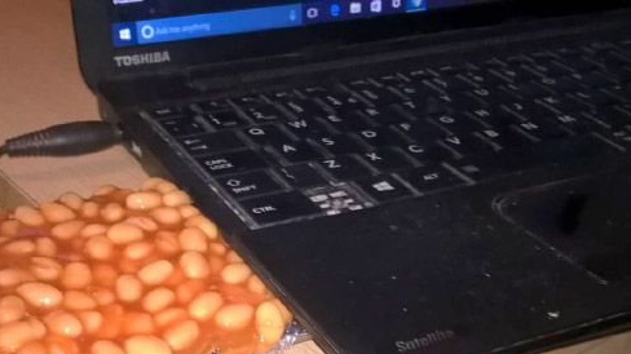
The estimated length of the ctrl key at pixel column 279, row 207 is 2 cm.
The distance from the camera to the ctrl key at pixel column 279, row 207 comes out to 39 cm.
